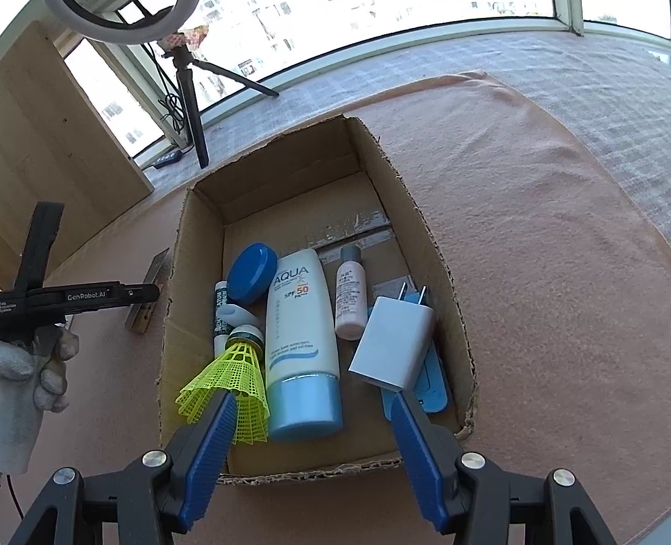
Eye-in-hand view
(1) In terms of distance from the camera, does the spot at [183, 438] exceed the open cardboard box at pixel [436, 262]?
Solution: no
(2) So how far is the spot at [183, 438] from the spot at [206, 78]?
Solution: approximately 61.3 cm
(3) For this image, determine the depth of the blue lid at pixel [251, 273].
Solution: approximately 23.8 cm
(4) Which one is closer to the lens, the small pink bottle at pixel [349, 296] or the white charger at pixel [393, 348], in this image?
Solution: the white charger
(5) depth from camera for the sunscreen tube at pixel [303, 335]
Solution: approximately 18.7 cm
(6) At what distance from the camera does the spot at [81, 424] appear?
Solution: approximately 25.4 cm
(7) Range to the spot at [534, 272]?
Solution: approximately 20.1 cm
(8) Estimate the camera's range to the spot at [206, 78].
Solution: approximately 49.2 cm
